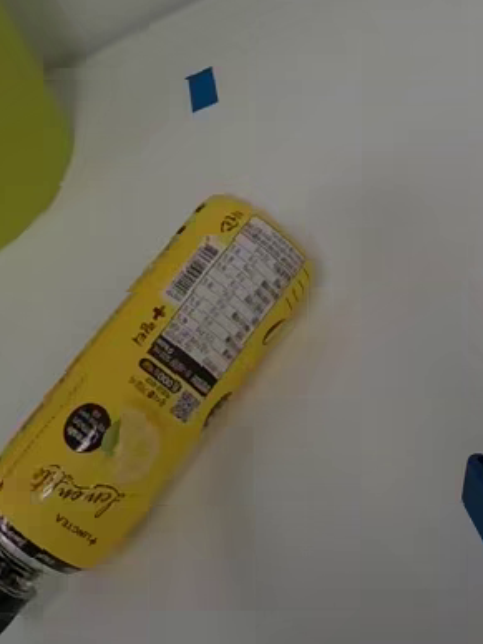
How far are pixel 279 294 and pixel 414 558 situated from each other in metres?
0.12

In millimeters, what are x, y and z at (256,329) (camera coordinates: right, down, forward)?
(6, 3, 276)

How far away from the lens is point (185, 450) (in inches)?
10.82

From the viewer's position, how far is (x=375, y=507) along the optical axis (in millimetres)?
258

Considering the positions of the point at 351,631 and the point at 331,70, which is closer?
the point at 351,631

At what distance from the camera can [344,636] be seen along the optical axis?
0.24 m

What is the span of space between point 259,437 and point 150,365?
6.3cm

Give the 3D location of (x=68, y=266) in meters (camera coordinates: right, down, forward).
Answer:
(-0.104, -0.033, 0.388)

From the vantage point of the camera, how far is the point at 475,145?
321 millimetres

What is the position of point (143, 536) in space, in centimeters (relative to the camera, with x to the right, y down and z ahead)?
(-4.3, 9.4, 28.8)

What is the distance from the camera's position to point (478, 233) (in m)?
0.30

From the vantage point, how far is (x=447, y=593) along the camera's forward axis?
0.23 m

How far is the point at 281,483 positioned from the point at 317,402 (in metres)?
0.04

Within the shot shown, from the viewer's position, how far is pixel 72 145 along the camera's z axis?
1.456ft

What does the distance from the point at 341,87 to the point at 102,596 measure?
295 millimetres

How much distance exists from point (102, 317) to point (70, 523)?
13.5cm

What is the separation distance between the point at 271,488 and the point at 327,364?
6.0 centimetres

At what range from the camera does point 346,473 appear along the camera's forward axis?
0.27 metres

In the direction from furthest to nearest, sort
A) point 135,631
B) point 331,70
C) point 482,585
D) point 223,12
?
1. point 223,12
2. point 331,70
3. point 135,631
4. point 482,585

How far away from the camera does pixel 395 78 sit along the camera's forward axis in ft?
1.19

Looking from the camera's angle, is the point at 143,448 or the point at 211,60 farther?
the point at 211,60

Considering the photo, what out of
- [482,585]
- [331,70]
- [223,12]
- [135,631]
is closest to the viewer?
[482,585]

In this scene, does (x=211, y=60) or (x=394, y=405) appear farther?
(x=211, y=60)
